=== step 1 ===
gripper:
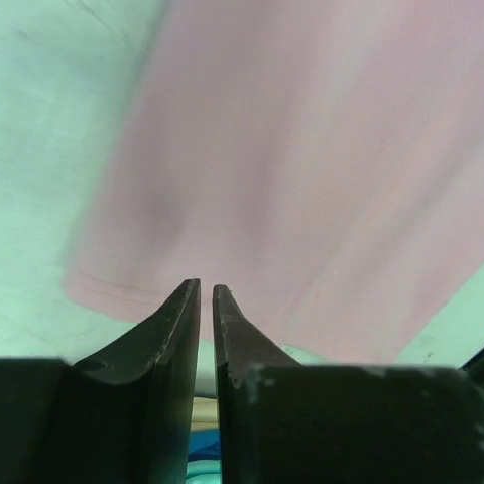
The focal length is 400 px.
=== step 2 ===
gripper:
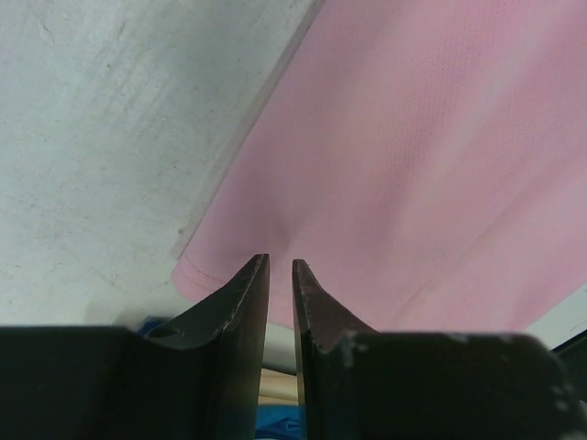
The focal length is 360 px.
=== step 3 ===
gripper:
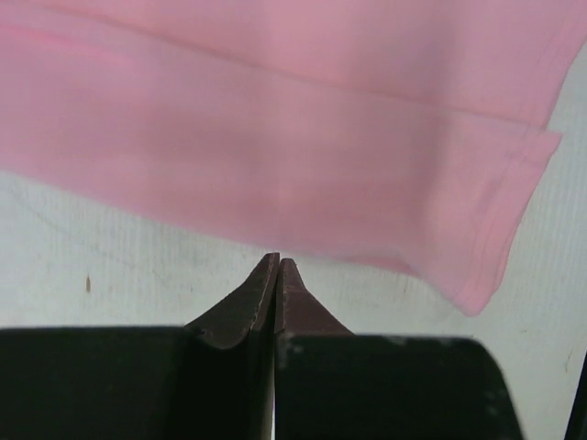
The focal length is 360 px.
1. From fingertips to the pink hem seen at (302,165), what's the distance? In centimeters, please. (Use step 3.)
10
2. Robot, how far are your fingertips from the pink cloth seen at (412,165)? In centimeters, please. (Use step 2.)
7
